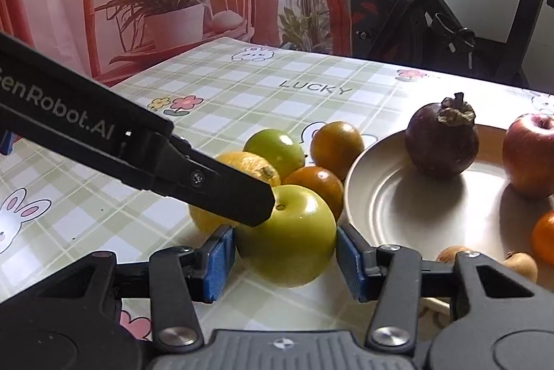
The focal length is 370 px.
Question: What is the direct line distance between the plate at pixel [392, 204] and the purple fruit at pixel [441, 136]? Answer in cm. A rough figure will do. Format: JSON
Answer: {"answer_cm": 6}

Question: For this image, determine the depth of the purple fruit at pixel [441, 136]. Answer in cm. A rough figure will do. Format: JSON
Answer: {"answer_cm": 24}

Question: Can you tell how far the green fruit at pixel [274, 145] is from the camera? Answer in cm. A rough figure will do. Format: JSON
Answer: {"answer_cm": 26}

